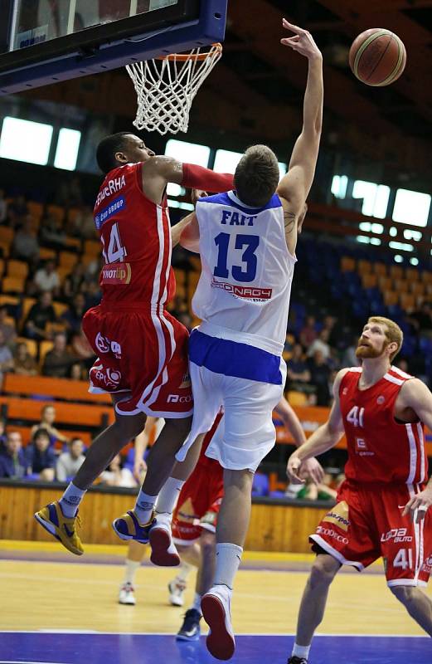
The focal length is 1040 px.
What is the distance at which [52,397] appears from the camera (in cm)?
1283

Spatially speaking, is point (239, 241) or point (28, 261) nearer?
point (239, 241)

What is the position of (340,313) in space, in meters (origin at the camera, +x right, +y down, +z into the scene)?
(2.37, -0.36, 19.88)

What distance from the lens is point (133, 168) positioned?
486 cm

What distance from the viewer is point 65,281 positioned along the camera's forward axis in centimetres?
1583

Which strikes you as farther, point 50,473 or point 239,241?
point 50,473

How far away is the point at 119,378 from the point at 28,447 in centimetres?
660

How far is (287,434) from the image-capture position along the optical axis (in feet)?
45.5

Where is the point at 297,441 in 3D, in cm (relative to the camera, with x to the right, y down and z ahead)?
(49, 66, 622)

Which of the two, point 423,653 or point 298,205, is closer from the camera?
point 298,205

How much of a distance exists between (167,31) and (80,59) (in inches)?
25.0

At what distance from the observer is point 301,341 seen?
17250 millimetres

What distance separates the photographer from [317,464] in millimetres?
6211

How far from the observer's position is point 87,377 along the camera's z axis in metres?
13.4

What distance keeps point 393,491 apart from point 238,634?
185 cm

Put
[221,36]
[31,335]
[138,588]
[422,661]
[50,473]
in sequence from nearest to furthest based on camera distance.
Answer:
[221,36]
[422,661]
[138,588]
[50,473]
[31,335]

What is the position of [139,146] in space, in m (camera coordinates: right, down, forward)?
(-0.38, -0.92, 5.16)

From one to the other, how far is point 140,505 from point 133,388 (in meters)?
0.59

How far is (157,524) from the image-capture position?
5035mm

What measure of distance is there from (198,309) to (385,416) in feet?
5.88

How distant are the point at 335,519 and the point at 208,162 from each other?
15.1 meters

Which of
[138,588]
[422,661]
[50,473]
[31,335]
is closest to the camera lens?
[422,661]

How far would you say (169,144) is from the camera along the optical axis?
20406mm
